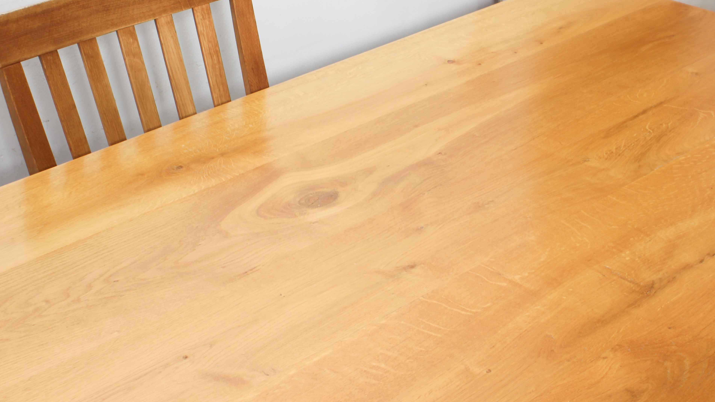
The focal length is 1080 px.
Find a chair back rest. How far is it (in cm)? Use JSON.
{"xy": [123, 21], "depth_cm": 174.2}
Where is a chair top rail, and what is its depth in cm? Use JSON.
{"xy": [112, 6], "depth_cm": 172.8}
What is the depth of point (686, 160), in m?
1.572
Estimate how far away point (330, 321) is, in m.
1.360
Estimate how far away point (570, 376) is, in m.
1.271
